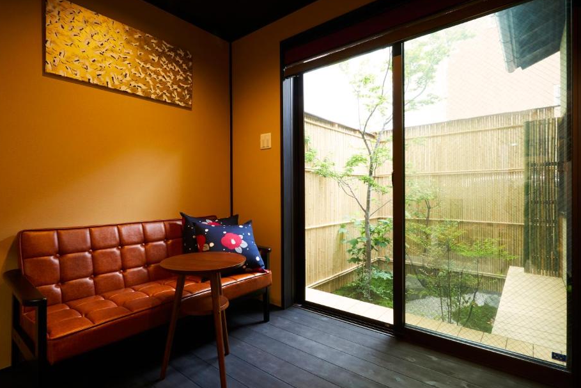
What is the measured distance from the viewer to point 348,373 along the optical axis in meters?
1.74

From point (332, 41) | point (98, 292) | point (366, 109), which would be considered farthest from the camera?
point (366, 109)

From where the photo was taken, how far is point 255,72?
2882 millimetres

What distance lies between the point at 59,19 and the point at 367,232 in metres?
2.94

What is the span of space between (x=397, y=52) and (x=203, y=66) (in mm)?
1732

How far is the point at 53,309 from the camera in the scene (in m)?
1.67

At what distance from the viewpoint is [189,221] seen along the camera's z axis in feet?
7.57

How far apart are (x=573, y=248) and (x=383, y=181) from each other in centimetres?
139

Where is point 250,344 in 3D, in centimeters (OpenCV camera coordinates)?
(-27, 101, 208)

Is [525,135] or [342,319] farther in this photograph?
[342,319]

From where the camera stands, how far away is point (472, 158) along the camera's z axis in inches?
75.4

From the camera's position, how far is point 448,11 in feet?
5.97

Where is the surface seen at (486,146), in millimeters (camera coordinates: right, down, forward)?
(1188, -290, 1861)

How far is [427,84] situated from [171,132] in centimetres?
202

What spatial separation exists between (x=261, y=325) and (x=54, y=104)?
2.10 m

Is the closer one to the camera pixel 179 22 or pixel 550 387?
pixel 550 387

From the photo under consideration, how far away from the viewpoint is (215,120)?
295cm

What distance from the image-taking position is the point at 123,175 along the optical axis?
2287mm

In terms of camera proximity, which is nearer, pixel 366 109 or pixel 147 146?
pixel 147 146

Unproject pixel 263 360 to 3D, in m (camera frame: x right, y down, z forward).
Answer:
(-0.16, 1.01, 1.88)

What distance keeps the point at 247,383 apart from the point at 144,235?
127 cm

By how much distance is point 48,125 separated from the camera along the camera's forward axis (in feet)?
6.33

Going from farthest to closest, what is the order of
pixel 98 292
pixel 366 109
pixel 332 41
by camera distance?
pixel 366 109
pixel 332 41
pixel 98 292
